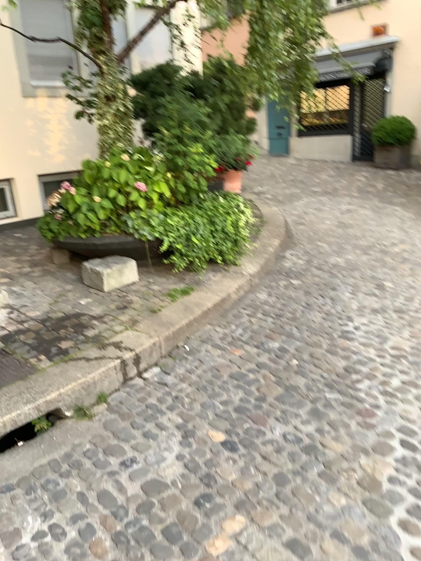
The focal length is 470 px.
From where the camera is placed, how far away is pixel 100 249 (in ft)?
15.6

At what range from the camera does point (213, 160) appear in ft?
14.8

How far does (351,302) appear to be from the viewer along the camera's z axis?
3.94 m

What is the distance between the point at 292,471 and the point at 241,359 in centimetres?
111

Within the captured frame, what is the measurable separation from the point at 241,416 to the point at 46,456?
102 cm

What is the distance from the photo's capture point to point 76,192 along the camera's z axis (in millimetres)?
4277

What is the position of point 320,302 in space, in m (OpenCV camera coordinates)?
(0.93, 0.19, 3.98)

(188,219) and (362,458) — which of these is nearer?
(362,458)

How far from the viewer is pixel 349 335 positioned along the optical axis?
3374 mm

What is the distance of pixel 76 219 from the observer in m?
4.20

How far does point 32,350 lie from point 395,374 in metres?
2.31

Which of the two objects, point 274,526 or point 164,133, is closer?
point 274,526

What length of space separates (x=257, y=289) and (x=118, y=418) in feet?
6.80

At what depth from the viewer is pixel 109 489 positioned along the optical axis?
2088mm

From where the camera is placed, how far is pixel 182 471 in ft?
7.06

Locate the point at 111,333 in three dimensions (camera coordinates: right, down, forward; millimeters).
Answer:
(-709, 380, 3380)

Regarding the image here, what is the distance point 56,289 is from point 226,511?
2.85 metres

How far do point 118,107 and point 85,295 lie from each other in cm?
211

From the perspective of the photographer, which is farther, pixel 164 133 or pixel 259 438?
pixel 164 133

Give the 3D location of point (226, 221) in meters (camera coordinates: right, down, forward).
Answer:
(0.15, -0.58, 4.57)

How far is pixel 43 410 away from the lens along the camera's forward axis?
2.60 metres

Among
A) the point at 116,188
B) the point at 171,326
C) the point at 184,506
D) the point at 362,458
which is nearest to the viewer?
the point at 184,506

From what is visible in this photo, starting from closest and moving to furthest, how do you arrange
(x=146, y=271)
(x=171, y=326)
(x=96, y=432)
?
(x=96, y=432)
(x=171, y=326)
(x=146, y=271)
